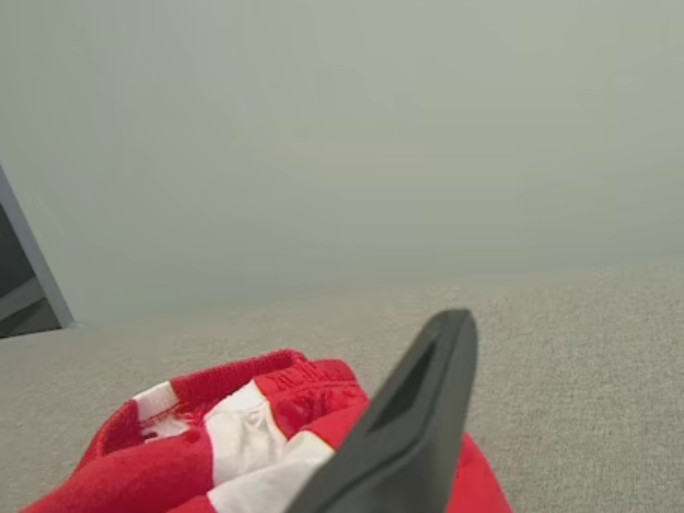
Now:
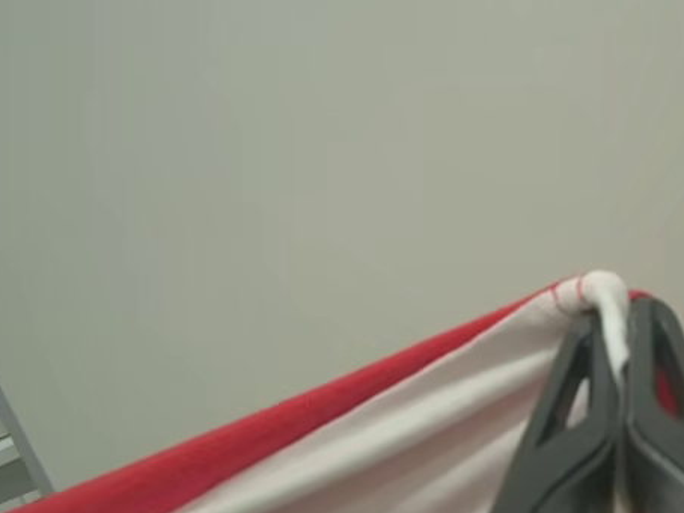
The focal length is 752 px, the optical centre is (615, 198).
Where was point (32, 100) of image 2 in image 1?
out of view
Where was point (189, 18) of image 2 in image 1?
out of view
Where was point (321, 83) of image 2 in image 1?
out of view
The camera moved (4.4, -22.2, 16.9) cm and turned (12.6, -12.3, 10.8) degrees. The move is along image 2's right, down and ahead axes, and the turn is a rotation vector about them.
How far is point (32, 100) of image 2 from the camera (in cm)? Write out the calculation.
Match in image 1: out of view, so can't triangulate
Estimated depth ≈ 69.7 cm
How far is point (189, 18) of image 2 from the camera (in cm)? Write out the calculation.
Match in image 1: out of view, so can't triangulate
Estimated depth ≈ 65.2 cm
